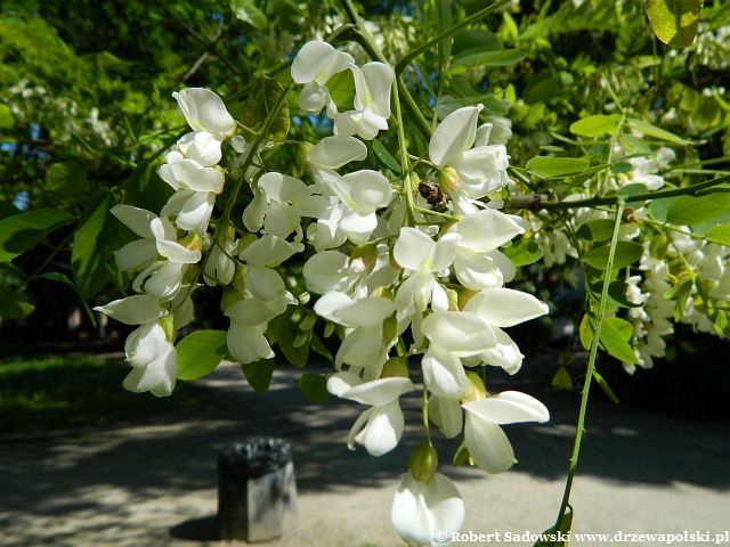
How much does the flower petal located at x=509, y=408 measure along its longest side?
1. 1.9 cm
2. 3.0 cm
1
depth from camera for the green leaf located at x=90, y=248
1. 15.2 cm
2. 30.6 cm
2
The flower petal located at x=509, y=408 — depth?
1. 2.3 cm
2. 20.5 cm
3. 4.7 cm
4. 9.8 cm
2
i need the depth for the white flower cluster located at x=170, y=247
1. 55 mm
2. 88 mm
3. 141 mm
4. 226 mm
4
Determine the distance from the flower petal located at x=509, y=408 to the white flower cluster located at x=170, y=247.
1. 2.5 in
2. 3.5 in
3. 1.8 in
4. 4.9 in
2
